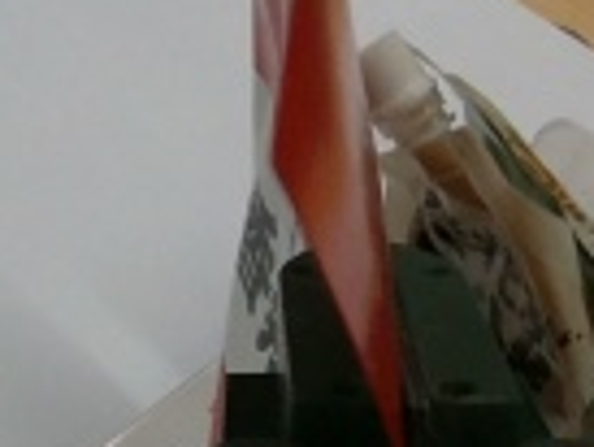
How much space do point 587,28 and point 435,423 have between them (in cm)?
49.2

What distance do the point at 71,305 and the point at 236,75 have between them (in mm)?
148

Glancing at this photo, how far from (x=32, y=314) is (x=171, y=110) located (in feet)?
0.403

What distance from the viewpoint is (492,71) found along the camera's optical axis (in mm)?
471

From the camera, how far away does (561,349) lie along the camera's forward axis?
19.9 cm

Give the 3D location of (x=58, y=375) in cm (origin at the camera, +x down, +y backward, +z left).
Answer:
(5.7, -34.8, 8.9)

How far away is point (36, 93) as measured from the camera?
1.441 ft

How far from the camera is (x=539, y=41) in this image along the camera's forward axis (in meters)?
0.489

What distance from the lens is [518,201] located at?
195 millimetres

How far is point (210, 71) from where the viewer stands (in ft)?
1.496

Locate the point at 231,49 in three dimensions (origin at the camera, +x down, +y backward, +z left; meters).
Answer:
(-0.085, -0.467, 0.032)

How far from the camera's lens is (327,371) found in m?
0.084

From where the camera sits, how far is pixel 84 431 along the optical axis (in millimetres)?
335

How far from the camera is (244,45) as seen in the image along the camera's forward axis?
469 mm

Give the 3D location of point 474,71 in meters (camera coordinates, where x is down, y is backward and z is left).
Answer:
(-0.075, -0.470, -0.088)
